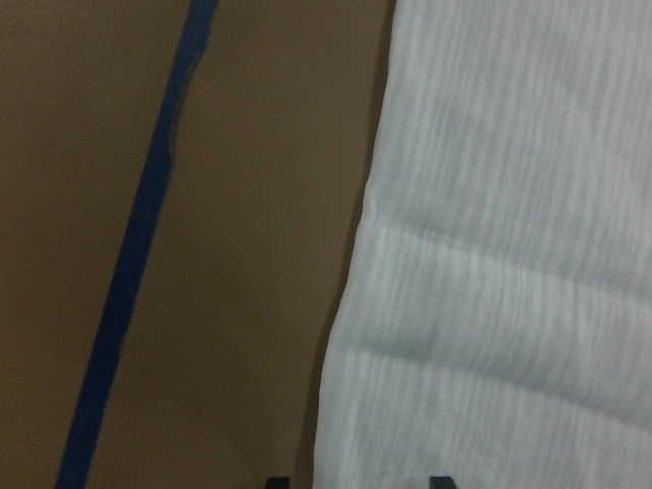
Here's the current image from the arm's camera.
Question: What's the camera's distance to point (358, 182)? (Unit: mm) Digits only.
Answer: 166

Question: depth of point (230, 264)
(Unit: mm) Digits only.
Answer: 164

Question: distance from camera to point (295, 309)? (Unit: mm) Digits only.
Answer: 163

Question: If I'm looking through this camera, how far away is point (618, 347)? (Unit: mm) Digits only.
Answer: 161

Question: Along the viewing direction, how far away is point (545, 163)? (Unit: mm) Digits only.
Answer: 166

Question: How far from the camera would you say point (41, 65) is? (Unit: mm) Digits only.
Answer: 166

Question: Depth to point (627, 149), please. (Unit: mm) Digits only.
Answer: 167

